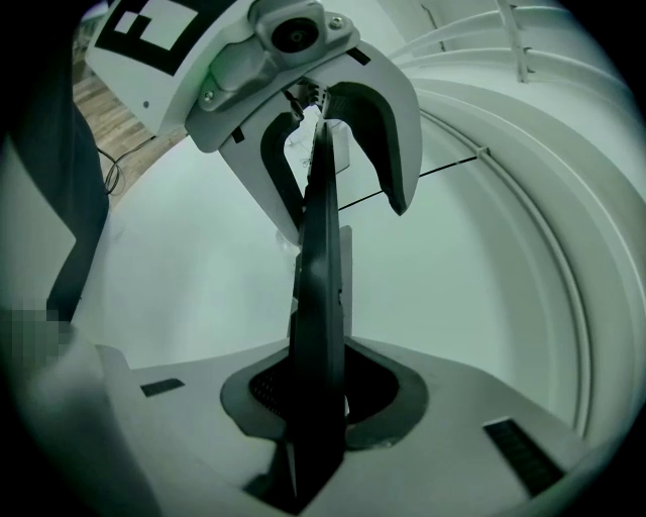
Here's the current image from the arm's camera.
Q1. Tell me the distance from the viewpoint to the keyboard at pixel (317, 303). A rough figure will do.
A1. 8cm

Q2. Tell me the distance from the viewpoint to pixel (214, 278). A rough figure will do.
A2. 35cm

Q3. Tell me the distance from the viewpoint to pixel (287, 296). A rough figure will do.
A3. 52cm

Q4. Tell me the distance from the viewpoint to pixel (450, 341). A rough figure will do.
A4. 36cm

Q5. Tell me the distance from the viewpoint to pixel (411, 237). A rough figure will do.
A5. 62cm

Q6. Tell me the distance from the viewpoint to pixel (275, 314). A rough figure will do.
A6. 46cm

